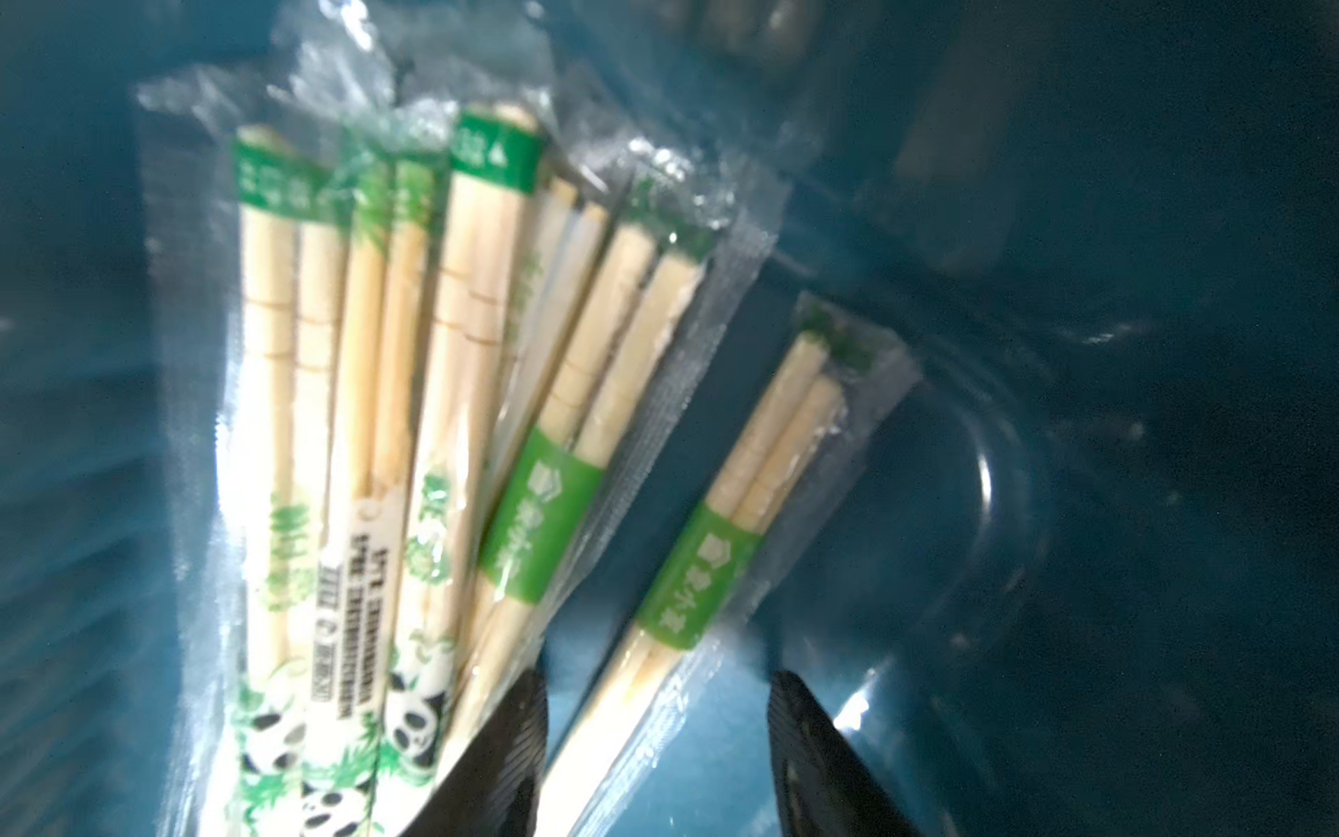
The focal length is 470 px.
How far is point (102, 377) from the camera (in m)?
0.06
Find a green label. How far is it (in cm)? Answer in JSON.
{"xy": [713, 550], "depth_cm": 7.8}
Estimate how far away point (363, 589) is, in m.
0.07
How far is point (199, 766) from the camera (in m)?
0.10
